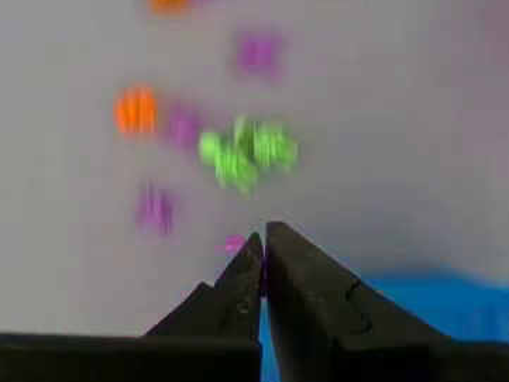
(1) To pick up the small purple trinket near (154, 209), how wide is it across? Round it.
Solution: approximately 2 cm
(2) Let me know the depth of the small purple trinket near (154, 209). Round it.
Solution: approximately 26 cm
